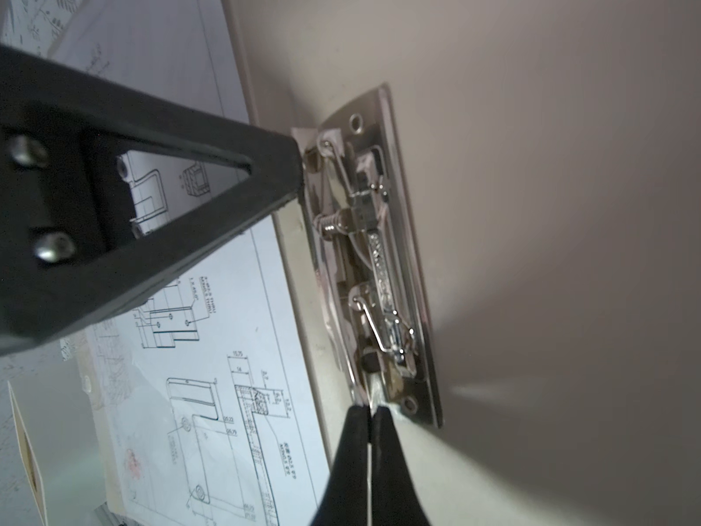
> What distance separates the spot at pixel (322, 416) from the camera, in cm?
13 centimeters
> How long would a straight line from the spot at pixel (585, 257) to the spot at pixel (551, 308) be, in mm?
14 millimeters
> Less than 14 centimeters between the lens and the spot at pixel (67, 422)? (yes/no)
no
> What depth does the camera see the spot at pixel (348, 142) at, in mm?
91 millimeters
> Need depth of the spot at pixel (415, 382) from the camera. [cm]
10 centimeters
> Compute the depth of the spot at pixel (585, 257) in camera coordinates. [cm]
6 centimeters
